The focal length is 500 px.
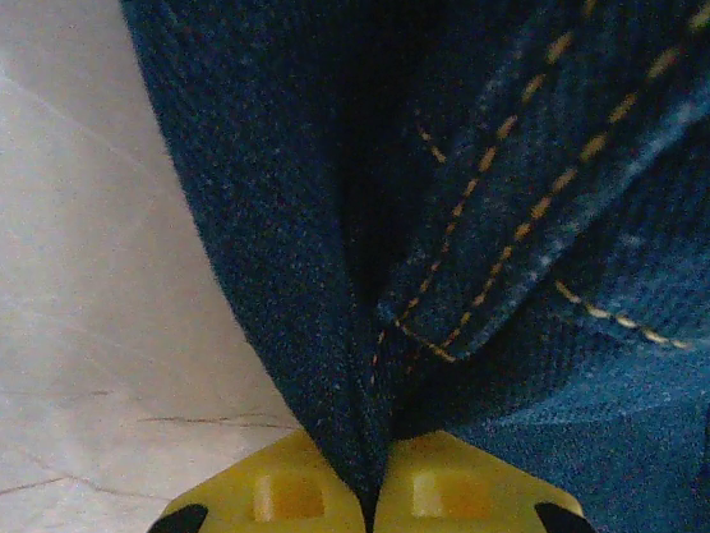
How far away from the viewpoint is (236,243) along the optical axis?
2.70 inches

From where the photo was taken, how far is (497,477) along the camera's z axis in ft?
0.226

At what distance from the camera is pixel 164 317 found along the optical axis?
0.268 ft

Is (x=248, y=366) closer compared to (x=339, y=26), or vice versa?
(x=339, y=26)

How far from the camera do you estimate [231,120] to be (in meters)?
0.063

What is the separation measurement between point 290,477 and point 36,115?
0.192 feet

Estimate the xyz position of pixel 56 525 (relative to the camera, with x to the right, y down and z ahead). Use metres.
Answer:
(-0.053, 0.046, 0.090)

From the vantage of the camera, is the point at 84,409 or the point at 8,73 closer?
the point at 8,73

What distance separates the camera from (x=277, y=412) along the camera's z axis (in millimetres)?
98

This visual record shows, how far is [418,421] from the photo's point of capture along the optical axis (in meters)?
0.079

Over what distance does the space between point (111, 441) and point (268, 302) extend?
4.3cm

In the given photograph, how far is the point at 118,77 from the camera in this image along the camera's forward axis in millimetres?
66

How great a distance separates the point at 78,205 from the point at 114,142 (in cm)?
1.0

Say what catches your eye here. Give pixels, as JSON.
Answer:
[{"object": "denim skirt", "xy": [347, 143]}]

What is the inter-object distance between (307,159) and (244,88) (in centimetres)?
1.2

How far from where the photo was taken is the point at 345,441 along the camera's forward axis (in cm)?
7.1

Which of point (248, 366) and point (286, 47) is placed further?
point (248, 366)

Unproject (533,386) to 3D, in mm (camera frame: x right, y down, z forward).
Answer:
(25, 17, 70)
